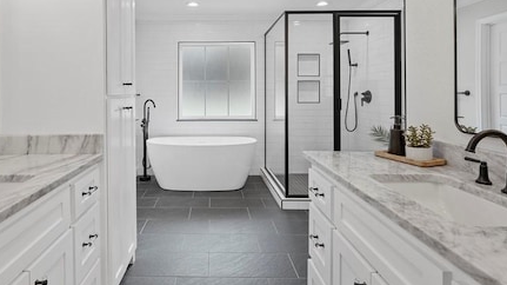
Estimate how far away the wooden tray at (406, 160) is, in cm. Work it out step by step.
Endpoints: (374, 155), (446, 164)
Physical size ~ 33.6 cm
Size in pixels = sqrt((446 - 374)**2 + (164 - 155)**2) = 73 px
Focal length ~ 350 px
Distance = focal length * physical size / size in pixels = 350 * 33.6 / 73 = 161.1 cm
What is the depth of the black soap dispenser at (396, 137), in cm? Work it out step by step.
Endpoints: (396, 114), (396, 155)
Physical size ~ 21.2 cm
Size in pixels = 155 - 114 = 41 px
Distance = focal length * physical size / size in pixels = 350 * 21.2 / 41 = 181.0 cm
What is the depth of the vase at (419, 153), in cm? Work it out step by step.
Endpoints: (405, 153), (433, 153)
Physical size ~ 13.0 cm
Size in pixels = 433 - 405 = 28 px
Distance = focal length * physical size / size in pixels = 350 * 13.0 / 28 = 162.5 cm
